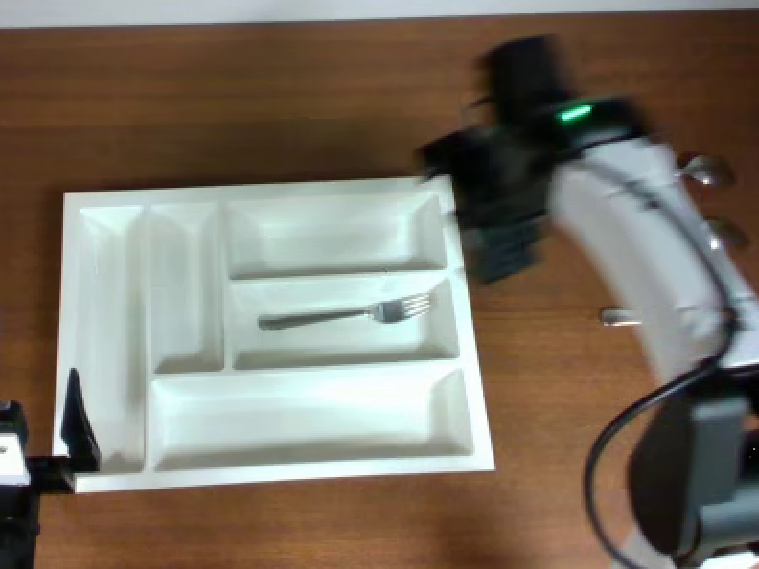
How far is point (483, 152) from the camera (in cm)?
78.0
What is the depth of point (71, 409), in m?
0.723
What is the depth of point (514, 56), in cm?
66.3
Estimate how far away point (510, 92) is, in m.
0.677
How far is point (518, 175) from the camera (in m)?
0.616
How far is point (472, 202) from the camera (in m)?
0.747
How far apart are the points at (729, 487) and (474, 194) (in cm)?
32.9
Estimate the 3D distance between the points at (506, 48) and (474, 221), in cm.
15.7
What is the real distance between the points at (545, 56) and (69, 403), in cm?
46.8
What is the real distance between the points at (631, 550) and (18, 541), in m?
0.447
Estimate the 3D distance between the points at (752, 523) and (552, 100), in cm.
32.7
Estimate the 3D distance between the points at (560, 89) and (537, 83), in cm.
1.8
